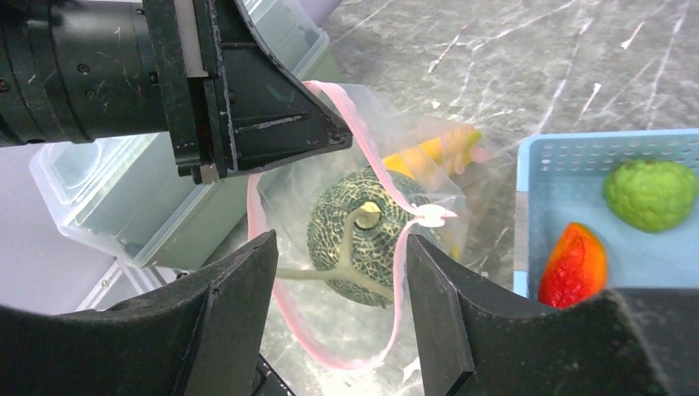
Looking through the camera, the melon at (363, 235) is about 26.9 centimeters away.
A string stretched from the zipper at (430, 216) to the surface at (660, 275) would measure 30.6 centimeters.
From the lens, the zipper at (430, 216) is about 20.3 centimeters away.
Measured from the camera, the closer of the surface at (523, 156) and the surface at (400, 242) is the surface at (400, 242).
The Euclidean distance from the surface at (523, 156) to the melon at (363, 235) measures 20.6 centimeters.
The surface at (632, 21) and the surface at (316, 306) are 56.9 centimeters apart.
Relative to the camera, the surface at (532, 129) sits at a depth of 46.4 centimeters.
